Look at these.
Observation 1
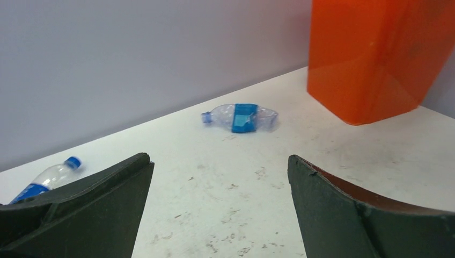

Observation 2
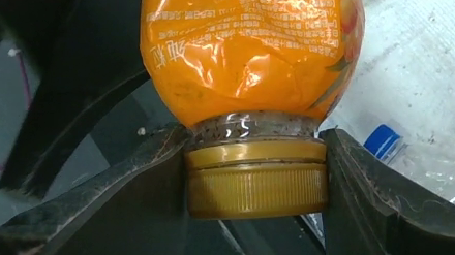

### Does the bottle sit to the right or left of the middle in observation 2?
right

